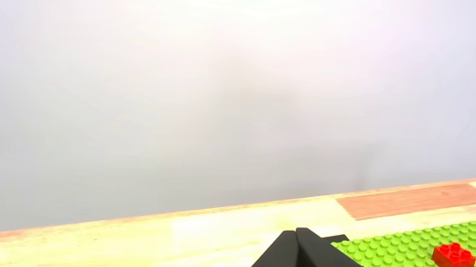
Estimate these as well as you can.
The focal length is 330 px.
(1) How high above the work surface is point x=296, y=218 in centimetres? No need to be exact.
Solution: approximately 0 centimeters
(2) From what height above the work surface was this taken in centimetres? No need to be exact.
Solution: approximately 25 centimeters
